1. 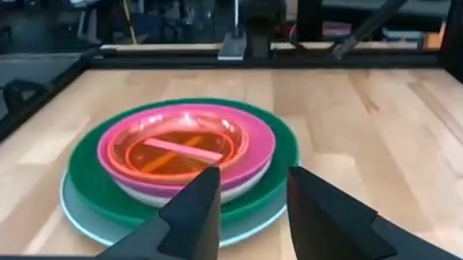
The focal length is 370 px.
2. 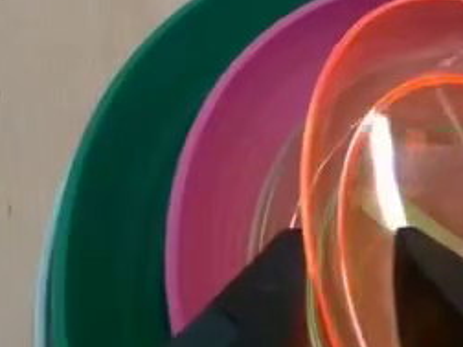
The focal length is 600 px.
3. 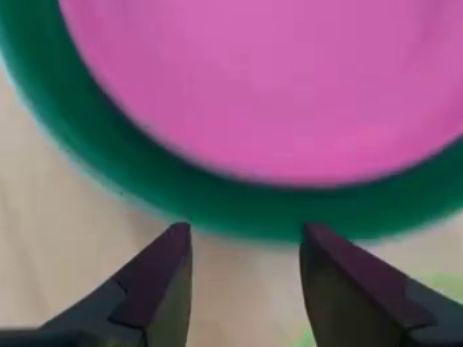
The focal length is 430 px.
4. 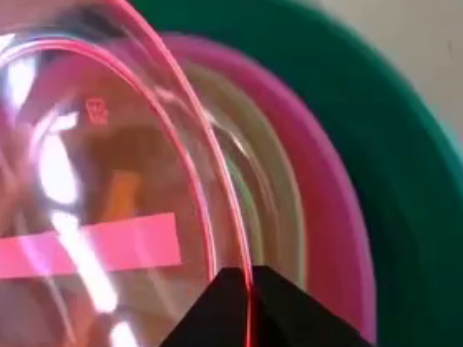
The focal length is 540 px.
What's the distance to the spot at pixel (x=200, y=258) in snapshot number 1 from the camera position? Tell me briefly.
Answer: Approximately 6.9 centimeters.
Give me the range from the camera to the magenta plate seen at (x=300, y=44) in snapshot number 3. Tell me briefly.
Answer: About 18.4 centimeters from the camera.
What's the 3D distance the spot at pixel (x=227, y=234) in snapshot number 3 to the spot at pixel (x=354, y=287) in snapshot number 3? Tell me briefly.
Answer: It comes to 9.0 centimeters.
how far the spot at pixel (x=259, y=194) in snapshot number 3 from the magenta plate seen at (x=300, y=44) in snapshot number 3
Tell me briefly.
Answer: Just about 6.6 centimeters.
